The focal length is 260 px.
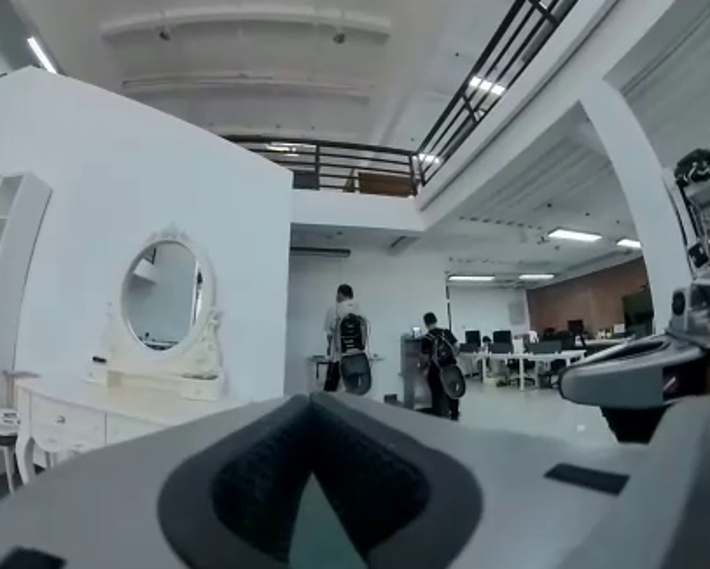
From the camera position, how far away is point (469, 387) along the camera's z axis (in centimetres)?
563.6

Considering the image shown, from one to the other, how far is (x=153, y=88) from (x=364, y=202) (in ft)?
16.799

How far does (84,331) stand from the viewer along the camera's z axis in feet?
3.183

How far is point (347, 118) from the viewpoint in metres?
5.451

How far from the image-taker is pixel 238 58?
366.8 centimetres

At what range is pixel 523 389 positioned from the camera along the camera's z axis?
16.302ft

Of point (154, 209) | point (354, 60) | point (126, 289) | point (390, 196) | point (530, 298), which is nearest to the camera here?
point (126, 289)

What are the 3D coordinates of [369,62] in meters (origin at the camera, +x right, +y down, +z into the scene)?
(0.445, -4.294, 4.176)

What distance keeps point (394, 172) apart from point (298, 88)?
307.4 cm

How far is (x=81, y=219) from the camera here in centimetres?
104.7

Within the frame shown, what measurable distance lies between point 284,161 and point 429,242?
101.33 inches

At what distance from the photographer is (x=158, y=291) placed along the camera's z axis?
3.769 ft

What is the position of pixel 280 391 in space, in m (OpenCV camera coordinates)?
(-0.351, 0.532, 1.225)

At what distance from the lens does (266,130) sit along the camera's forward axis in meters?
5.419

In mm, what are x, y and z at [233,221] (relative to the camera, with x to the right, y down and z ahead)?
(-664, -345, 1321)

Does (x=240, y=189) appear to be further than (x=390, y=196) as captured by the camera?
No

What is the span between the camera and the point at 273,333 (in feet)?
4.175

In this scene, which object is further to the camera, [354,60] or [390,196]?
[354,60]

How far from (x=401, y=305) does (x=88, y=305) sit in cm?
397.6

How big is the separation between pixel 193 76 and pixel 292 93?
6.991 ft

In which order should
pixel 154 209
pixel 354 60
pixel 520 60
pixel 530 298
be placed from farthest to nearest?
1. pixel 530 298
2. pixel 354 60
3. pixel 520 60
4. pixel 154 209

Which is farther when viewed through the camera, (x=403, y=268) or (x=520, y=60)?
(x=403, y=268)

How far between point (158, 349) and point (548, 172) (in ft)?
12.083
